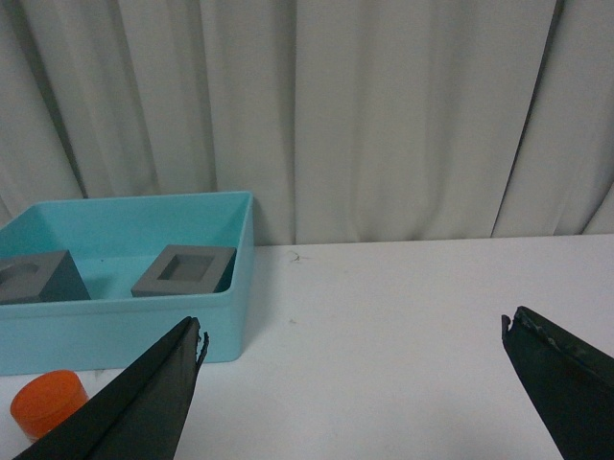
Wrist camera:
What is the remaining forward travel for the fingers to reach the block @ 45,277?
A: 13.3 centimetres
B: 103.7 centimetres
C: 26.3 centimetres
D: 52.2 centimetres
C
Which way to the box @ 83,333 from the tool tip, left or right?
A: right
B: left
B
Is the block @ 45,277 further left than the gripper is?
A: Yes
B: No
A
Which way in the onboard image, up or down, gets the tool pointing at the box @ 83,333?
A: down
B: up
A
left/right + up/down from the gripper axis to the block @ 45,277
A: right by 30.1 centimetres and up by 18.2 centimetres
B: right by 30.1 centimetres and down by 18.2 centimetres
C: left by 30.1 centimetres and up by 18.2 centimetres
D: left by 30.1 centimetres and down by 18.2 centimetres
D
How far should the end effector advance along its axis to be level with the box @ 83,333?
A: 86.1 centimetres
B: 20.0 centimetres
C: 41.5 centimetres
B
